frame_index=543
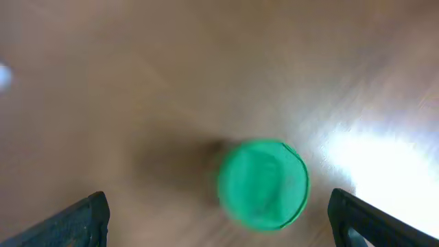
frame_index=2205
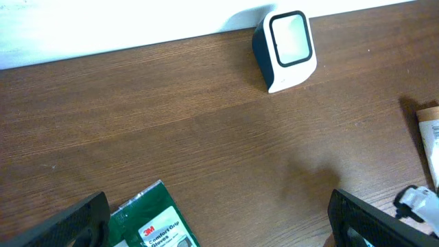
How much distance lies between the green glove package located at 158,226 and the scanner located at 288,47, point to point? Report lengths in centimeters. 35.3
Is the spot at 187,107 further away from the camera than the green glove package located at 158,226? Yes
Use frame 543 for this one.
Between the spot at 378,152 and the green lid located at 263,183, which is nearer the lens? green lid located at 263,183
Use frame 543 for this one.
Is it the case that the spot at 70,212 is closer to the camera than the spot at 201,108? Yes
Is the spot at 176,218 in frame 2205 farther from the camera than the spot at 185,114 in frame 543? Yes
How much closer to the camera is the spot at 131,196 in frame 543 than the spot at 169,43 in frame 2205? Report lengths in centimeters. 18.2
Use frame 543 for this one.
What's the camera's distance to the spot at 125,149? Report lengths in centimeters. 23.5
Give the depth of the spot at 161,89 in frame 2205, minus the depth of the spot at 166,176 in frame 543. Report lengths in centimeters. 15.3
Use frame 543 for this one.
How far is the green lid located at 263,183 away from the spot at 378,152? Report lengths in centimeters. 20.6
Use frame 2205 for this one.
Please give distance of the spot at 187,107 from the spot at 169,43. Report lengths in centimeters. 12.8
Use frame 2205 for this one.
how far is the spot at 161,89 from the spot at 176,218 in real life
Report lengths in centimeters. 21.6
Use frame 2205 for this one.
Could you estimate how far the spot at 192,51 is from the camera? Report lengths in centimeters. 41.7
